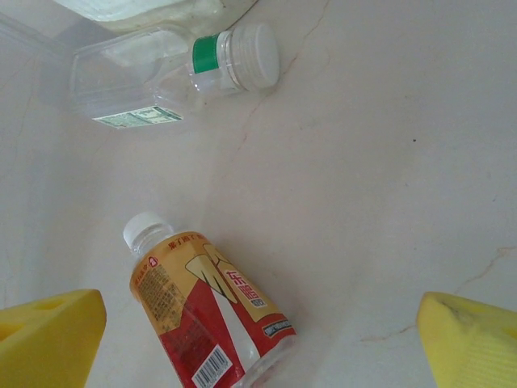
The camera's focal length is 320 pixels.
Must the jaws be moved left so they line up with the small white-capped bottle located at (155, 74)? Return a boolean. True
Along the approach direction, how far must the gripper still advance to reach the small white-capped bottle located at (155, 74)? About 0.159 meters along the axis.
